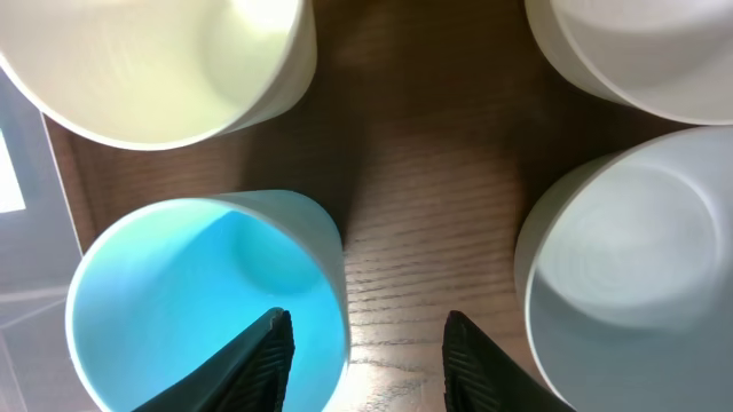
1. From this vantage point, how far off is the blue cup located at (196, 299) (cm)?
About 14.0 cm.
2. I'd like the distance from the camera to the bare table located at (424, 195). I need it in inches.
About 6.7 in.
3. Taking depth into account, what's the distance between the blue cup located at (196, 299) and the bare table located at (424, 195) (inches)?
About 4.1 in.
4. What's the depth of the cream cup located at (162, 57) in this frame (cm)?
About 13.7 cm.
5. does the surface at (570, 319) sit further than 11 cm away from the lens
Yep.
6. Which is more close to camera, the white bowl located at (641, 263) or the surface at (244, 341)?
The surface at (244, 341).
